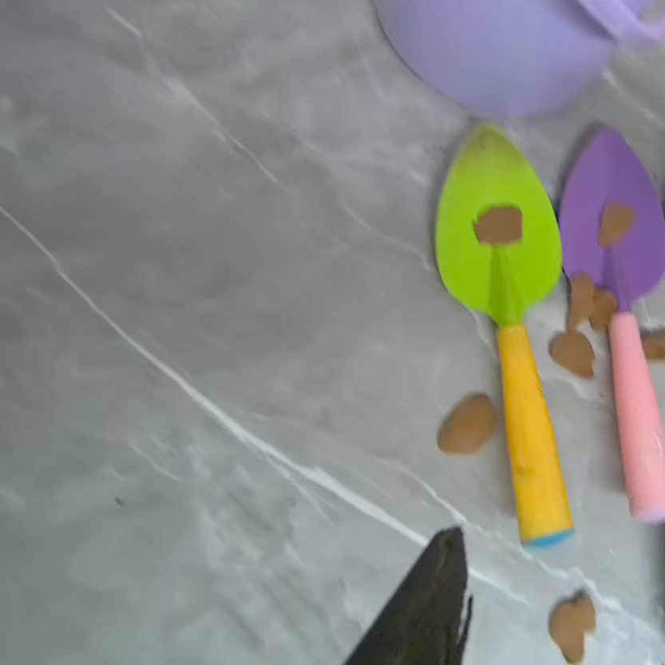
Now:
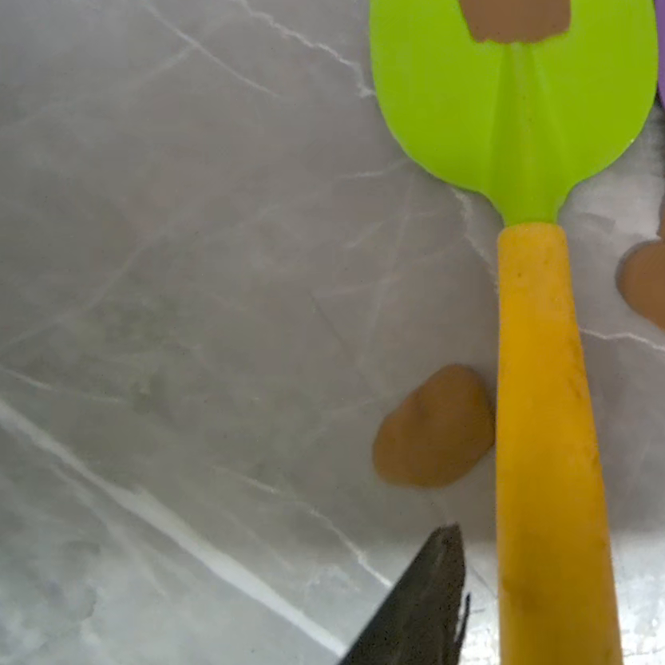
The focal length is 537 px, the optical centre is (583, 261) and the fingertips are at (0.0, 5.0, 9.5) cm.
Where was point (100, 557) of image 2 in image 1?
[295, 506]
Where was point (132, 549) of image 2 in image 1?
[313, 500]
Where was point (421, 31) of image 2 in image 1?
[456, 240]
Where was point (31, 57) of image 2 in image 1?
[258, 253]
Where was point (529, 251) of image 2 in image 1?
[512, 337]
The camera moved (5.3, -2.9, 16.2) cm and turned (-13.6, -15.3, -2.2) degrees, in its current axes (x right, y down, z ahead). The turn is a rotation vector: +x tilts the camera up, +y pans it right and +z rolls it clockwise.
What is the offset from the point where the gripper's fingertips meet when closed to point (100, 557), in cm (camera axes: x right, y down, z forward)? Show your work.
Same point in image 1: (295, 506)
Lens distortion: small
Corrected for the turn = (295, 506) rotated by (13.6, 15.3, 2.2) degrees = (468, 342)
Parallax in x = 468 − 100 = 368 px
Pixels from centre = 468 − 583 = -115 px
Depth = (focal length × move right − pixels from centre × move ahead) / parallax = (537 × 5.3 − (-115) × 16.2) / 368 = (2846.1 − (-1863)) / 368 = 4709.1 / 368 = 12.8 cm
Right of the camera ≈ -11.6 cm
Down from the camera ≈ 6.6 cm
From the fingertips = (right, down, depth) − fingertips = (-11.6, 6.6, 12.8) − (0.0, 5.0, 9.5) = (-11.6, 1.6, 3.3) cm
If I closed now, would that point be between the fingertips? no
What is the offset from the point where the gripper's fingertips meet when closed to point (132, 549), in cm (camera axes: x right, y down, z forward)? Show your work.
Same point in image 1: (313, 500)
Lens distortion: small
Corrected for the turn = (313, 500) rotated by (13.6, 15.3, 2.2) degrees = (481, 339)
Parallax in x = 481 − 132 = 349 px
Pixels from centre = 481 − 583 = -102 px
Depth = (focal length × move right − pixels from centre × move ahead) / parallax = (537 × 5.3 − (-102) × 16.2) / 349 = (2846.1 − (-1652.4)) / 349 = 4498.5 / 349 = 12.9 cm
Right of the camera ≈ -10.9 cm
Down from the camera ≈ 6.5 cm
From the fingertips = (right, down, depth) − fingertips = (-10.9, 6.5, 12.9) − (0.0, 5.0, 9.5) = (-10.9, 1.5, 3.4) cm
If I closed now, would that point be between the fingertips? no
